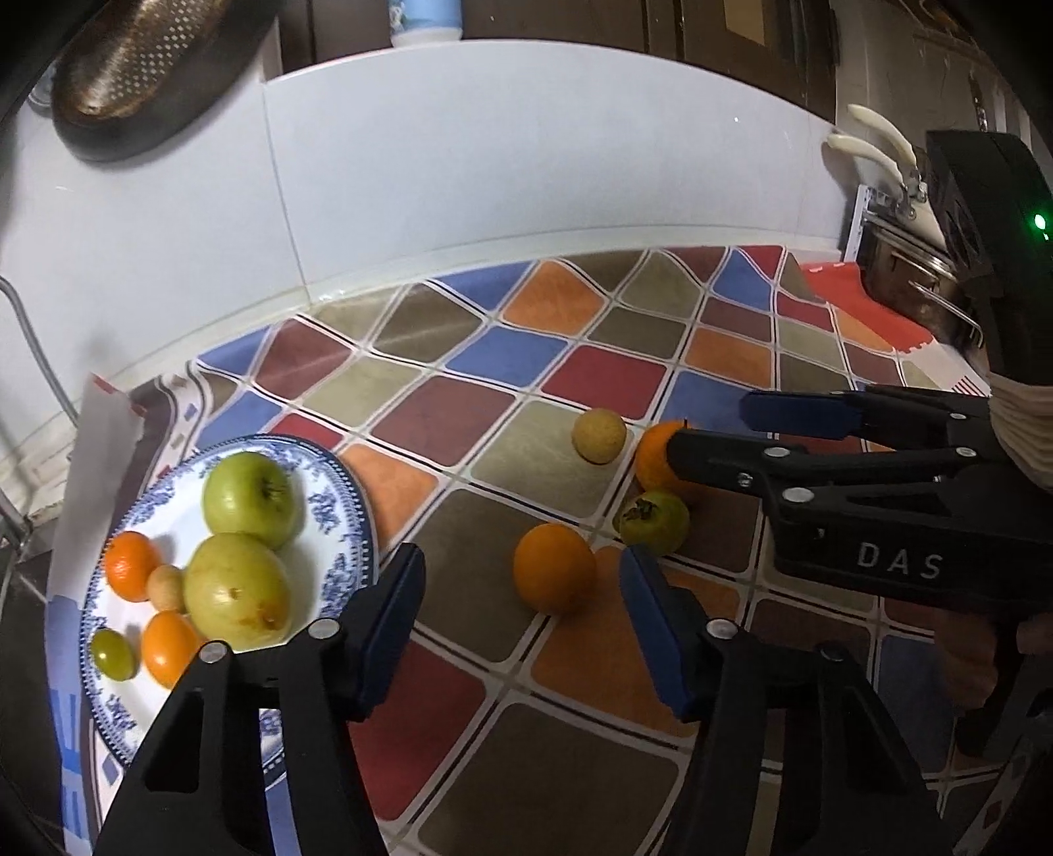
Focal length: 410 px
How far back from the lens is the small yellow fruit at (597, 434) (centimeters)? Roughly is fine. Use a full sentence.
The distance from the camera to the small yellow fruit at (597, 434) is 20 centimeters.
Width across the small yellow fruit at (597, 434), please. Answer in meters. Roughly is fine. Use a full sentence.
The real-world width of the small yellow fruit at (597, 434) is close to 0.03 meters.
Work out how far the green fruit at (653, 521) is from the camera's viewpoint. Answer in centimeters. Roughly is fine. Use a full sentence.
The distance from the camera to the green fruit at (653, 521) is 15 centimeters.
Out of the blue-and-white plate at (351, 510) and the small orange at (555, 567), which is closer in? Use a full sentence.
Of the blue-and-white plate at (351, 510) and the small orange at (555, 567), the lower depth value goes to the small orange.
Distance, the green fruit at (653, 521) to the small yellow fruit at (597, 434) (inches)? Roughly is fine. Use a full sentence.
The green fruit at (653, 521) and the small yellow fruit at (597, 434) are 2 inches apart.
